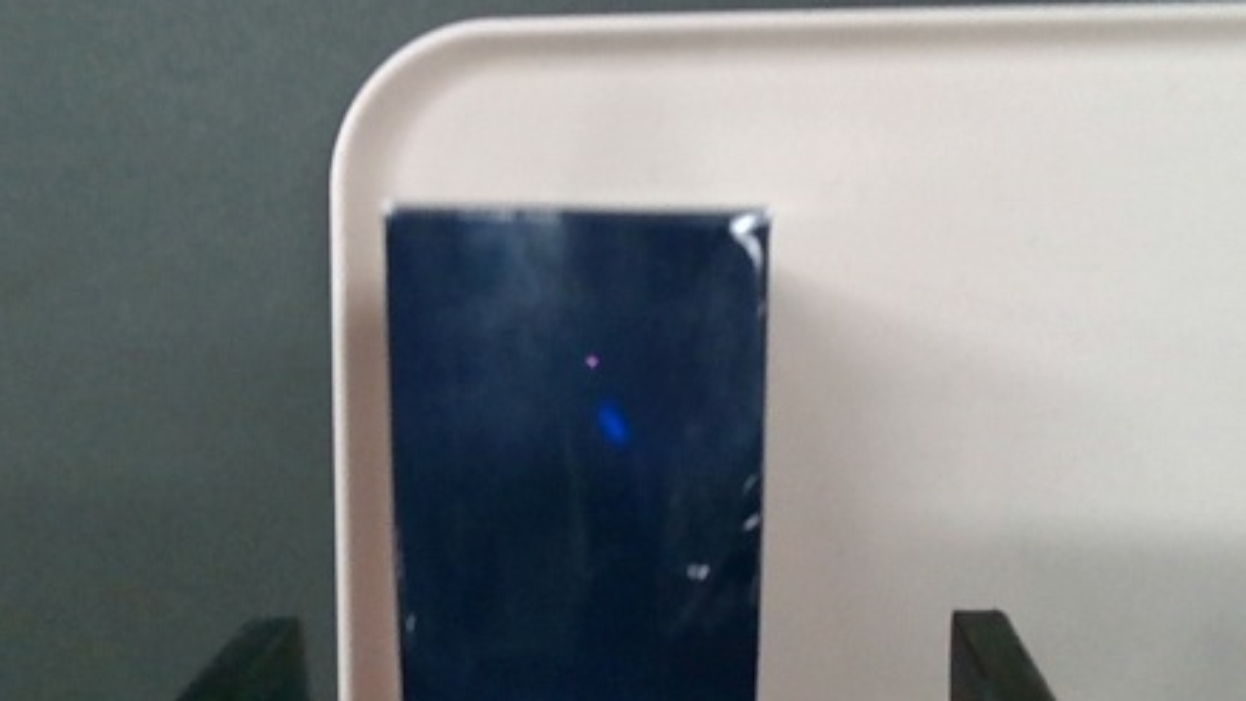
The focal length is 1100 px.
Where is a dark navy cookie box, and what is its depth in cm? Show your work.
Position in the image: (577, 529)
Opposite edges: (395, 541), (758, 548)
Span in pixels = √((758 − 395)² + (548 − 541)²) = 363 px
Physical span ≈ 5.9 cm
Distance = focal length × physical span / span in pixels = 1100 × 5.9 / 363 = 17.9 cm
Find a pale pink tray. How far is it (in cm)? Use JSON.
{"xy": [1148, 361], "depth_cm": 24.5}
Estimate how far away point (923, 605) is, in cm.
24.4
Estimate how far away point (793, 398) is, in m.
0.246
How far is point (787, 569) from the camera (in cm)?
24.2
